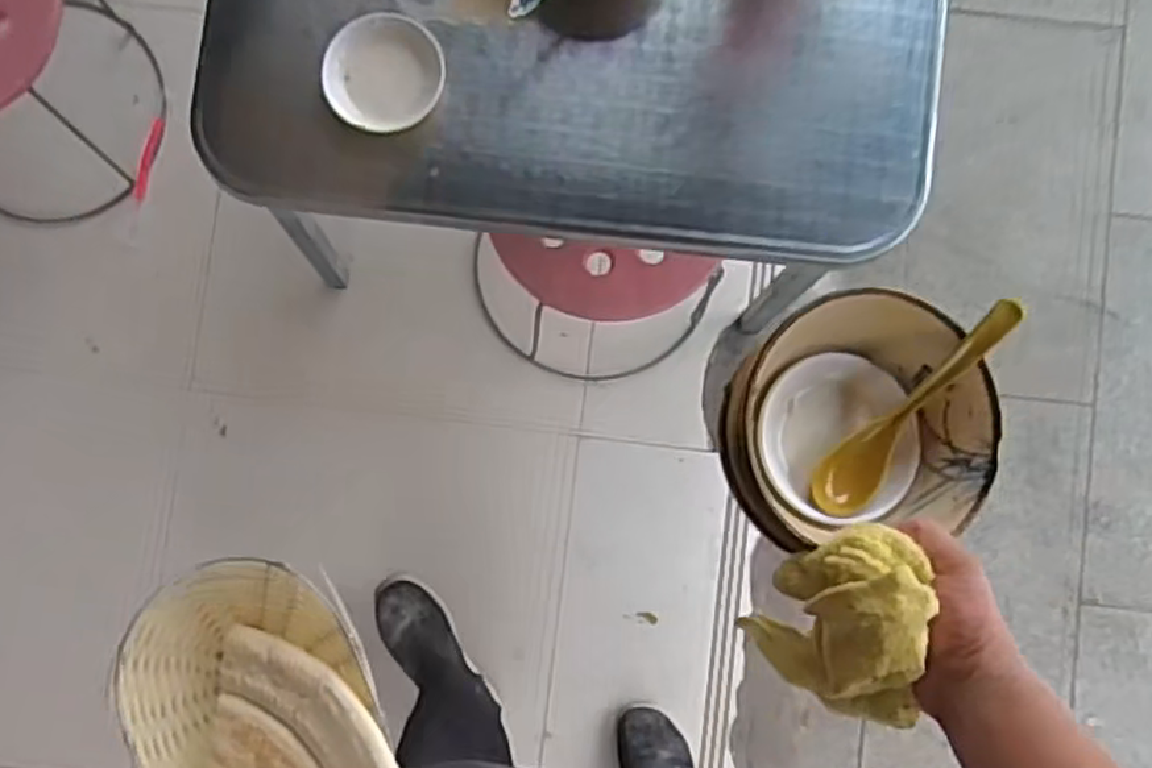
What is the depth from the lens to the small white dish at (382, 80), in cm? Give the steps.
Edge pixels: (319, 75), (446, 75)
Actual size parallel to the image plane ≈ 11.7 cm
Apparent size = 446 − 319 = 127 px
Focal length ≈ 900 px
Distance = focal length × actual size / apparent size = 900 × 11.7 / 127 = 82.9 cm
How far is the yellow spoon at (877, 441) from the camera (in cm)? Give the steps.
Edge pixels: (998, 301), (819, 512)
Actual size parallel to the image plane ≈ 17.8 cm
Apparent size = √((998 − 819)² + (512 − 301)²) = 277 px
Distance = focal length × actual size / apparent size = 900 × 17.8 / 277 = 57.8 cm
